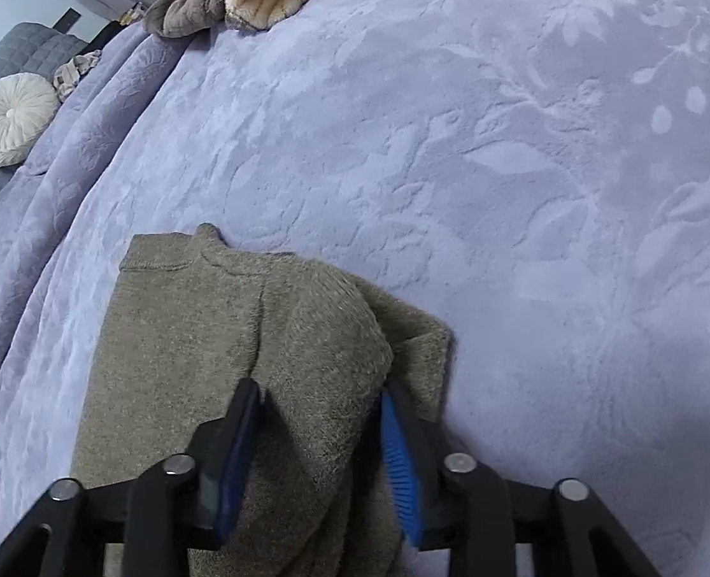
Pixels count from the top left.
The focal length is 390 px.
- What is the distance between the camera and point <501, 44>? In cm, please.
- The z-distance from the camera to point <501, 44> is 14.5 centimetres.
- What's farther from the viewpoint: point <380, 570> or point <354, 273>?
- Checking point <380, 570> against point <354, 273>, the farther from the camera turns out to be point <354, 273>.
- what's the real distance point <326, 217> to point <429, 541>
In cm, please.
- The vector from point <326, 217> to point <429, 541> has a length of 14.2 centimetres.
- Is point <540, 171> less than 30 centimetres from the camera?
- yes
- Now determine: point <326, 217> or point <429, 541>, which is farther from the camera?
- In terms of distance to the camera, between point <326, 217> and point <429, 541> the larger belongs to point <326, 217>.
